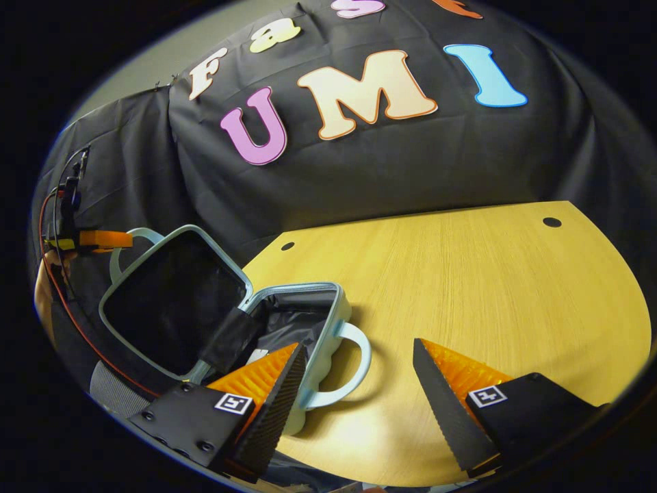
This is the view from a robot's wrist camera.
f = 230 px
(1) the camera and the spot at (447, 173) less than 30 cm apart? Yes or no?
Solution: no
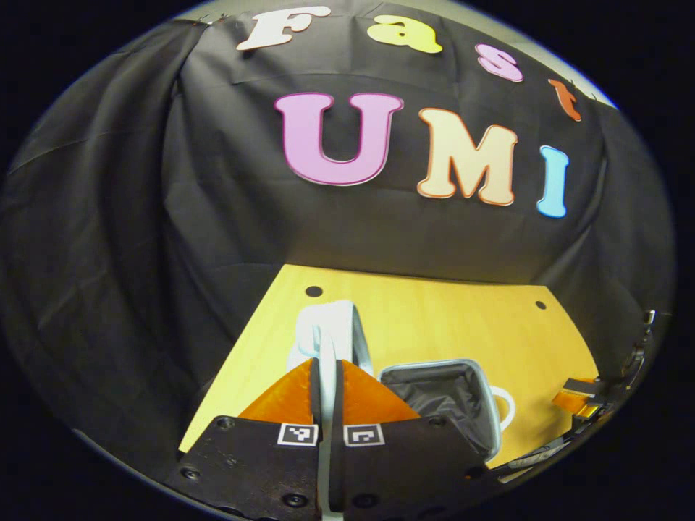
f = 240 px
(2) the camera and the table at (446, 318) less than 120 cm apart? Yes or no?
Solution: yes
